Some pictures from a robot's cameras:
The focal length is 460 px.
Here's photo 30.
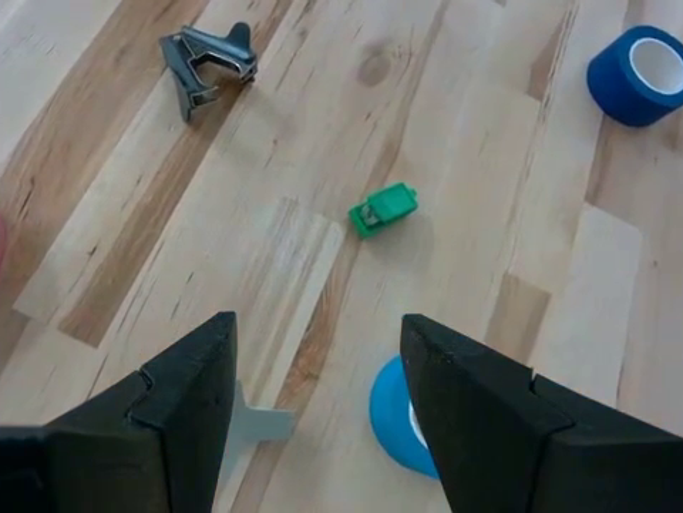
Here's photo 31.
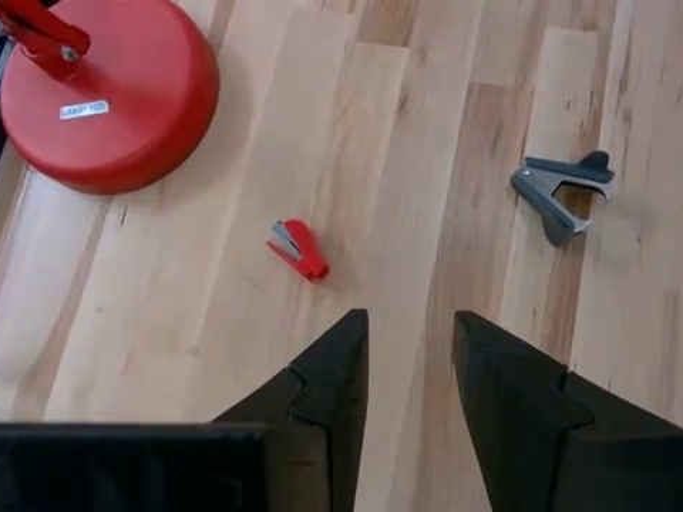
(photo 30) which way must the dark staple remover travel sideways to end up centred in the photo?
right

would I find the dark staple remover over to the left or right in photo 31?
right

